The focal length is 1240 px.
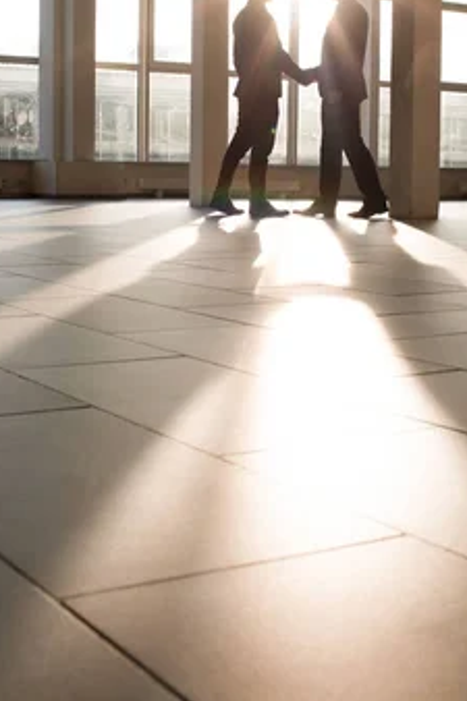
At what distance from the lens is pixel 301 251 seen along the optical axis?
6.63 m

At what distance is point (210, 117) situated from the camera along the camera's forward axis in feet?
44.0

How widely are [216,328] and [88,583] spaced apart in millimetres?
2154

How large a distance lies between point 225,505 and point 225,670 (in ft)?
1.87

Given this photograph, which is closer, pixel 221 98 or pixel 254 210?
pixel 254 210

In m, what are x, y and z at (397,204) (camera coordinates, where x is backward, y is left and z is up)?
(-10.99, -1.47, 1.31)

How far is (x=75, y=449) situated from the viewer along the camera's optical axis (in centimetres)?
206

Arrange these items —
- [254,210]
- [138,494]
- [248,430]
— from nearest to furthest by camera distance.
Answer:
1. [138,494]
2. [248,430]
3. [254,210]

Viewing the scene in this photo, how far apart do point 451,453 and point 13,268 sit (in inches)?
147

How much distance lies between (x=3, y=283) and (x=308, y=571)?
3536 millimetres

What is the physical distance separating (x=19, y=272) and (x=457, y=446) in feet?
11.4

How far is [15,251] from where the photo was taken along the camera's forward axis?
6.57 m

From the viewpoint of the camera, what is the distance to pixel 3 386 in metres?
2.61

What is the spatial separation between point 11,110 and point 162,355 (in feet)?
48.7

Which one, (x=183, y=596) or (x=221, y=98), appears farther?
(x=221, y=98)

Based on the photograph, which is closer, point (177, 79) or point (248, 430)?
point (248, 430)

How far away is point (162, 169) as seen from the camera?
17.9 m

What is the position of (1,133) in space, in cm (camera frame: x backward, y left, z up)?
(-1716, 324, 302)

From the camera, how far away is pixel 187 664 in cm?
119

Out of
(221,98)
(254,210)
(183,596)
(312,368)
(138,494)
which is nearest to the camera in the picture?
(183,596)

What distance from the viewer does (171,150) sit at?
18495mm

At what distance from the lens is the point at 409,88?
1056 centimetres

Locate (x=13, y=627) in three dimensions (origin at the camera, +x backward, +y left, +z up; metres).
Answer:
(-1.27, 0.22, -0.28)
